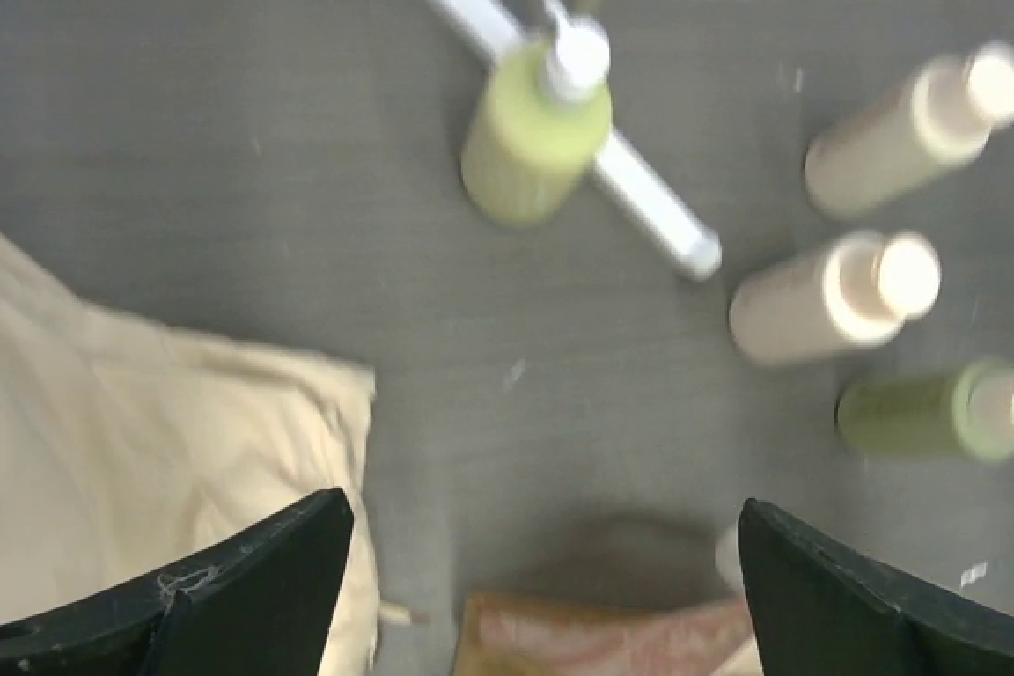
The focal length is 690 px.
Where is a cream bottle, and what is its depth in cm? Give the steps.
Location: (933, 124)
Edges: (893, 94), (945, 173)
Span in pixels = √((945 − 893)² + (173 − 94)²) = 95 px
Actual span ≈ 6.7 cm
Distance = focal length × actual span / span in pixels = 690 × 6.7 / 95 = 48.7 cm
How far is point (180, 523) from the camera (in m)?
0.38
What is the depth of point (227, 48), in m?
0.46
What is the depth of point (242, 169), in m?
0.46
